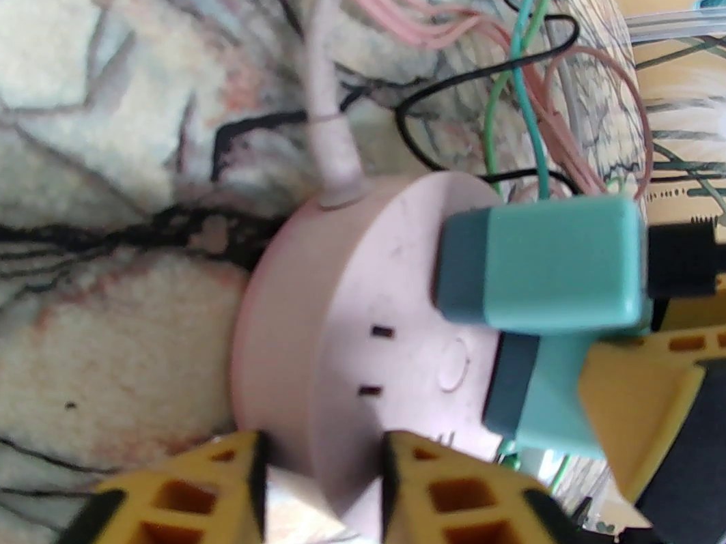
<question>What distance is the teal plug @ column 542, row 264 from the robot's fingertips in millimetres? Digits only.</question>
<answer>61</answer>
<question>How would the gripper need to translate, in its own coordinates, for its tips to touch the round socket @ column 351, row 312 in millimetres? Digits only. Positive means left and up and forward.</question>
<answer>[-10, +29, +7]</answer>
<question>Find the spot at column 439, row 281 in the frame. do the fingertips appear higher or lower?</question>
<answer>lower</answer>
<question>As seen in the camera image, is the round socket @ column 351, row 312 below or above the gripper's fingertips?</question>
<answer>above</answer>
